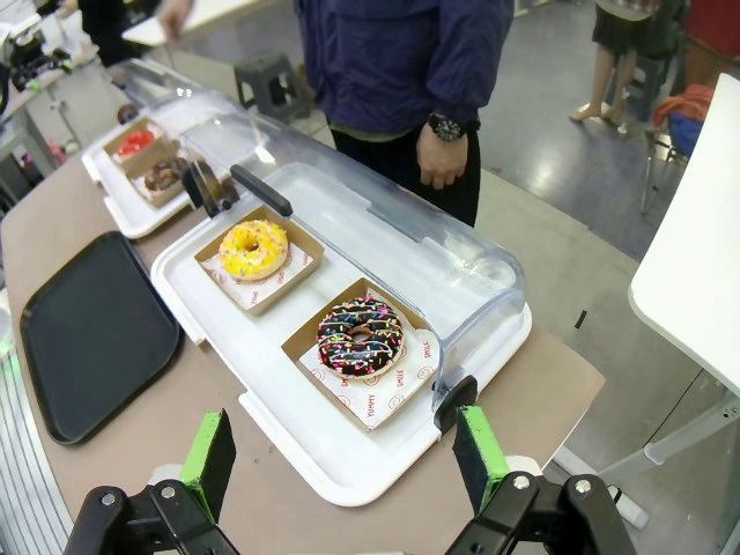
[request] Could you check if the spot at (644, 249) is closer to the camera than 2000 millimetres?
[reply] yes
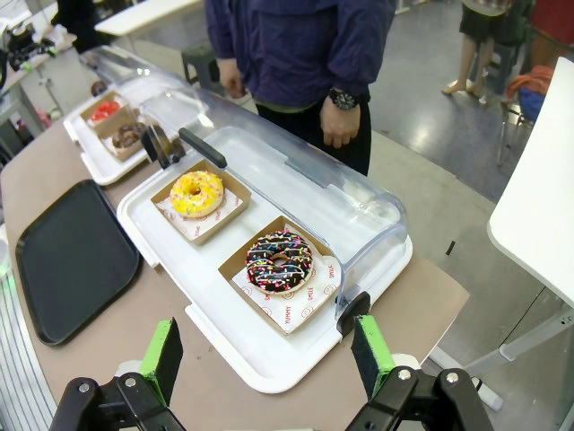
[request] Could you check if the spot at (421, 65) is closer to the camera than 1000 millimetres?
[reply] no
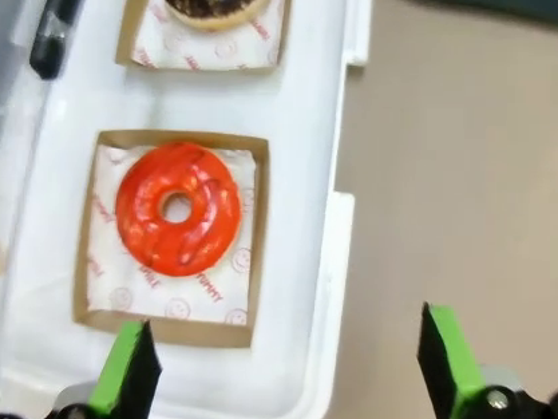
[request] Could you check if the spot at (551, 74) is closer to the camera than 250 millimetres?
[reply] no
